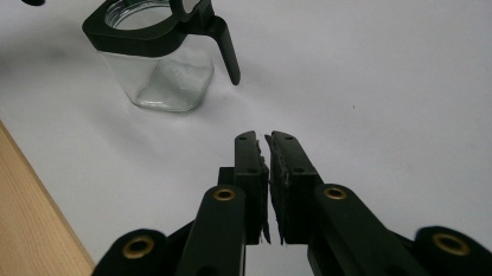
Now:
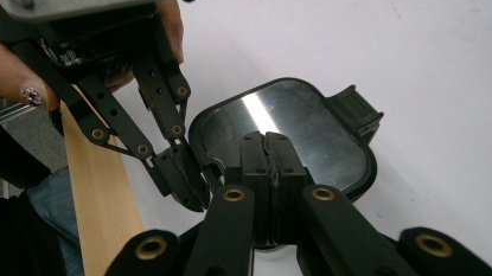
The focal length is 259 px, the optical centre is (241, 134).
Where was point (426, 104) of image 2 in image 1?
[253, 26]
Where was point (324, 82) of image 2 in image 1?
hidden
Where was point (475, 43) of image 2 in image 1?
out of view
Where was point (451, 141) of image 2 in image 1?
[271, 42]
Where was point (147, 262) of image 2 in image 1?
on the gripper
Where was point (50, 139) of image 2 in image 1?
out of view
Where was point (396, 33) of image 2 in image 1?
out of view
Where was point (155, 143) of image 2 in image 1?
[39, 102]
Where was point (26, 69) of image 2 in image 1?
out of view
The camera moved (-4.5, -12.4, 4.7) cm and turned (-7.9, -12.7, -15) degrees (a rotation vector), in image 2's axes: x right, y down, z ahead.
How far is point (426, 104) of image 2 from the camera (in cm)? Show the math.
In image 1: (253, 26)
Lens distortion: small
With the camera's turn undone = (253, 26) rotated by (7.9, 12.7, 15) degrees = (351, -9)
Shift in y = -9 - 104 = -113 px
Pixels from centre = -9 - 134 = -143 px
Depth = (focal length · move down - pixels from centre · move ahead) / shift = (259 · (-12.4) - (-143) · 4.7) / (-113) = (-3211.6 - (-672.1)) / (-113) = -2539.5 / (-113) = 22.5 cm
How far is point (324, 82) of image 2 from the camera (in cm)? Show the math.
In image 1: hidden, so can't triangulate
Depth by eye ≈ 24.7 cm
